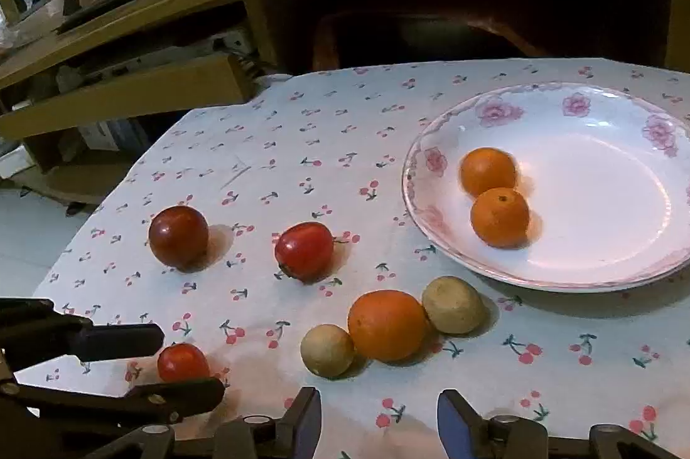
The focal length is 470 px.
### width check, the dark red tomato @ [306, 248] vs 2 in: is it wider
Write 1 for yes and 0 for no.
0

### Can you tell how far the white floral plate is from the camera?
9.4 in.

